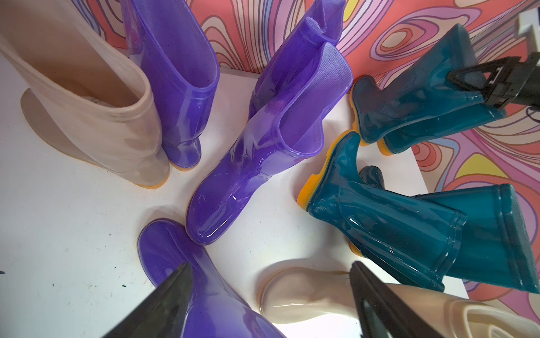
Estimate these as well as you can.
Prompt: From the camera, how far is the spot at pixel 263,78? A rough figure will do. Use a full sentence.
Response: The spot at pixel 263,78 is at a depth of 36 centimetres.

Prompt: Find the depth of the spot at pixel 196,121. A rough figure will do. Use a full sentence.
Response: From where the picture was taken, the spot at pixel 196,121 is about 21 centimetres away.

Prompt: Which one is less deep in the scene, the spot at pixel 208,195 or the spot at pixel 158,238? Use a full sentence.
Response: Of the spot at pixel 208,195 and the spot at pixel 158,238, the camera is closer to the spot at pixel 158,238.

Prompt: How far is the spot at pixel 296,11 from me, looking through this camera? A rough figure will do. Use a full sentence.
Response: The estimated depth of the spot at pixel 296,11 from the camera is 43 centimetres.

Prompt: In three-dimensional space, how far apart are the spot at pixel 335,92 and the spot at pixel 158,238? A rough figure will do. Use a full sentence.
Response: The distance from the spot at pixel 335,92 to the spot at pixel 158,238 is 32 centimetres.

